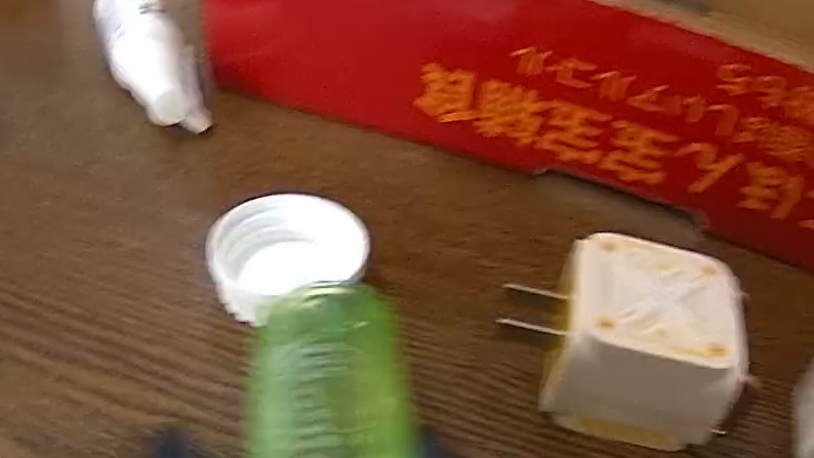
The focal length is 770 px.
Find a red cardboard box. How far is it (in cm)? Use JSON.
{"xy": [705, 56], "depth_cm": 19.7}
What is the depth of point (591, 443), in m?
0.18
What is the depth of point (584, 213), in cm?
24.3
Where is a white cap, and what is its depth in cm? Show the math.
Position in the image: (273, 246)
Edge pixels: (213, 281), (356, 216)
Apparent size = √((356 - 213)² + (281 - 216)²) = 157 px
Physical size ≈ 4.4 cm
Distance from the camera = focal length × physical size / apparent size = 770 × 4.4 / 157 = 21.6 cm
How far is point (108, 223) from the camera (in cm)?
23.8
